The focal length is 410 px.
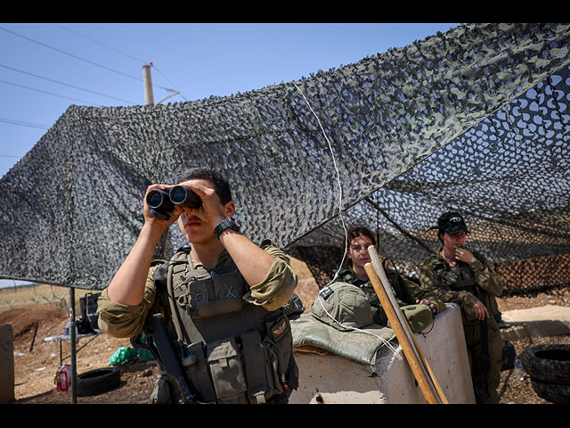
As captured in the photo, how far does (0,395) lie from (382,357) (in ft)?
18.9

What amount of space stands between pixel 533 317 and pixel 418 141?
4990mm

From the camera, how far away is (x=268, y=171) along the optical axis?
132 inches

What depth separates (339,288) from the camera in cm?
271

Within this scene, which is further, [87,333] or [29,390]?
[29,390]

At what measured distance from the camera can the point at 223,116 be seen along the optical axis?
3477 mm

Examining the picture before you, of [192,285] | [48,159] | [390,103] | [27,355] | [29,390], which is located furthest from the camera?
[27,355]

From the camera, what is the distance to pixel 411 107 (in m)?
2.73

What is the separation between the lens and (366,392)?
222cm

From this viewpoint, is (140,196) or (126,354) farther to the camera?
(126,354)

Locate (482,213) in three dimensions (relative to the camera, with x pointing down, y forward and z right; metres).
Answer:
(0.00, 4.33, 2.11)

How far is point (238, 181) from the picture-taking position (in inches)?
137

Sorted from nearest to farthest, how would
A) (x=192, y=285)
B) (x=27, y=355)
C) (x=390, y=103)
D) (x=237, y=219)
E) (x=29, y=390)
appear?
(x=192, y=285) < (x=390, y=103) < (x=237, y=219) < (x=29, y=390) < (x=27, y=355)

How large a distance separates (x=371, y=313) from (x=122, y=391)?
426 centimetres

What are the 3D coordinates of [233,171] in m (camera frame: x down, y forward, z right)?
(-0.36, 3.49, -0.44)

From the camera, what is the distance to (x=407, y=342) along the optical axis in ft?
6.71

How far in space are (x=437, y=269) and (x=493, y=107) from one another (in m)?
1.56

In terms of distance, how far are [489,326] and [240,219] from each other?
7.29 feet

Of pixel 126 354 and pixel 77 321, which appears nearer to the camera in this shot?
pixel 77 321

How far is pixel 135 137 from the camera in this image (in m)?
3.86

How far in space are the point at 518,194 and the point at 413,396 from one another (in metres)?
2.31

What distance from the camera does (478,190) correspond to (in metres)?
3.87

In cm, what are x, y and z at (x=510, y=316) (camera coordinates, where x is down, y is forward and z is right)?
(164, 653, 364)
